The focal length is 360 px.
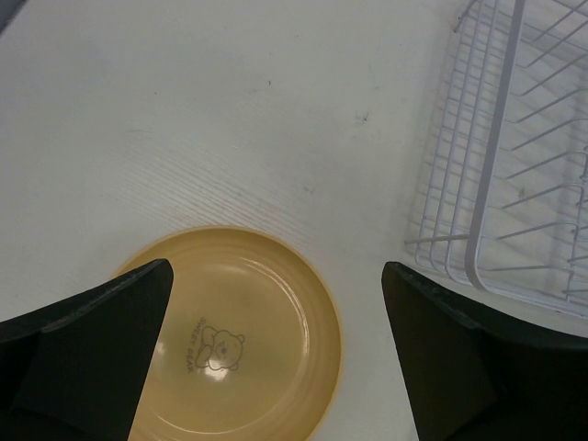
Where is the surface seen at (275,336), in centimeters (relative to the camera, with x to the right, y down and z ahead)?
(-1.2, 9.3, 30.2)

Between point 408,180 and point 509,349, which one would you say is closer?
point 509,349

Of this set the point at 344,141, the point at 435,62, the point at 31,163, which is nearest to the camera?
the point at 31,163

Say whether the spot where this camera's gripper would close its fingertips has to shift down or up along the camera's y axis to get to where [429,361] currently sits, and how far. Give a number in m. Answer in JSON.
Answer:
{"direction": "down", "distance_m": 0.022}

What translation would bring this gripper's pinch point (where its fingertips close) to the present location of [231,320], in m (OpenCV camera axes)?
(-0.042, 0.061, 0.147)

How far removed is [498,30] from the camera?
37.7 centimetres

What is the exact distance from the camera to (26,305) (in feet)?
0.881

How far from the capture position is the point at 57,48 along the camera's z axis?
0.944 ft

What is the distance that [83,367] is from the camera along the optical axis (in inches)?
3.44

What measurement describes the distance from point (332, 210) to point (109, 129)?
0.656 feet

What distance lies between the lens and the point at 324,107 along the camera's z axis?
0.332 metres

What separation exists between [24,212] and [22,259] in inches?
1.41

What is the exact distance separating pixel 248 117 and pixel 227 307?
6.49 inches

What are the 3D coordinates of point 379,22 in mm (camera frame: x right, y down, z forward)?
(89, -201, 350)

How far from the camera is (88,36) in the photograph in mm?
293

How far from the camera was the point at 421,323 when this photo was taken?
10.8 centimetres

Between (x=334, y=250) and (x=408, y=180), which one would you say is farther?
(x=408, y=180)

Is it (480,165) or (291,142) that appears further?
(480,165)

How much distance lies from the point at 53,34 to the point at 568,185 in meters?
0.508

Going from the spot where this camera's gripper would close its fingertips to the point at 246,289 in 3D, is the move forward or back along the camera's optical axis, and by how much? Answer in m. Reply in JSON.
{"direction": "forward", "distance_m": 0.150}

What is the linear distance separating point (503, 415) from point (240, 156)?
27.5 cm

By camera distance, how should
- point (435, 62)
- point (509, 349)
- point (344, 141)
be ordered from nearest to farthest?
point (509, 349) → point (344, 141) → point (435, 62)

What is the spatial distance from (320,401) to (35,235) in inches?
10.27

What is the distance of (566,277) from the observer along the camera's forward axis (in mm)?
374

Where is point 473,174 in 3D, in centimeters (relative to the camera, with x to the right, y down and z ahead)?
(18.5, -5.2, 35.9)

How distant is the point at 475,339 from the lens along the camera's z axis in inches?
3.00

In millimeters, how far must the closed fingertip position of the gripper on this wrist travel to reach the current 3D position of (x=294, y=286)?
158
